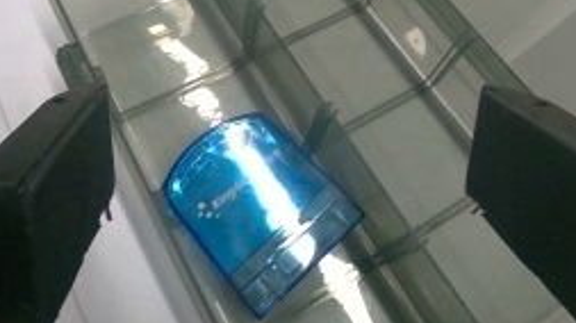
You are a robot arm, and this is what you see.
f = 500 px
Tell me the distance between the camera and the grey organizer box. No need to be exact. Say it as you would aloud.
two hundred thirty-three millimetres

the translucent blue holder, width
No need to be exact. Say it as you would aloud.
fifty-six millimetres

Measure the straight-line distance from the translucent blue holder near (x=265, y=210) to the grey organizer box near (x=328, y=7). No need to be exact. Say it as you would aloud.
one hundred nine millimetres

Please tell me the depth of the translucent blue holder as seen from the camera. No need to be exact. Say it as you would aloud.
one hundred sixty-six millimetres

